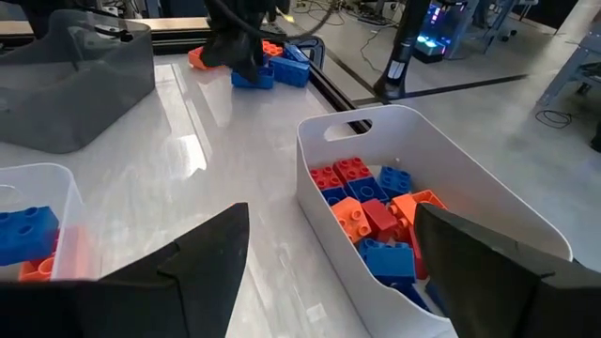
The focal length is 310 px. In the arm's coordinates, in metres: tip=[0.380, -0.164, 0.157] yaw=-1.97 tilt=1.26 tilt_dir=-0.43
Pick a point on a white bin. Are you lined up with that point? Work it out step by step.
White bin: at (451, 178)
Spot straight below the gripper: below the picture
Error right in the picture ≈ 0.143 m
Error up in the picture ≈ 0.145 m
Picture right, in the arm's axes = (cos(yaw), sin(yaw)) = (cos(-1.97), sin(-1.97)) = (-0.389, -0.921)
Picture up, in the arm's axes = (-sin(yaw), cos(yaw)) = (0.921, -0.389)
Move = error right * picture right + error up * picture up = 0.143 * (-0.389, -0.921) + 0.145 * (0.921, -0.389) = (0.078, -0.188) m
New position = tip + move = (0.380, -0.164) + (0.078, -0.188) = (0.458, -0.352) m
Length of the move = sqrt(0.078^2 + (-0.188)^2) = 0.204 m
Lined up (within 0.02 m)? 0.204 >= 0.02, so no
